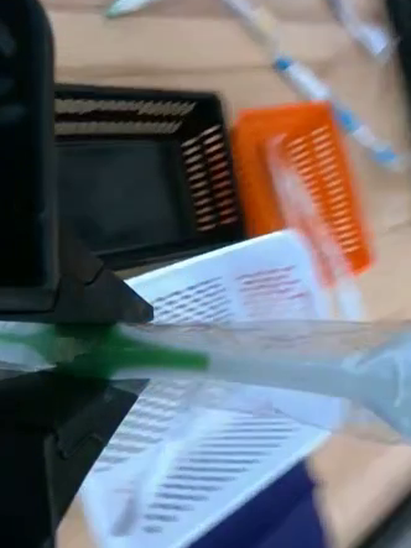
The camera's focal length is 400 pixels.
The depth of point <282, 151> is 37.5 centimeters.
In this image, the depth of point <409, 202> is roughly 50.2 centimeters.
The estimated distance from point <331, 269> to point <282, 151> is 12.3 centimeters.
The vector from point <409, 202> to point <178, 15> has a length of 34.1 centimeters.
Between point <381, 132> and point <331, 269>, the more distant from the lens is point <381, 132>.
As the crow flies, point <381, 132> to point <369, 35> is 11.0 centimeters.
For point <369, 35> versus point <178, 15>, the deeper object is point <369, 35>.
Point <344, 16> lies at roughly 46.3 centimeters from the camera.
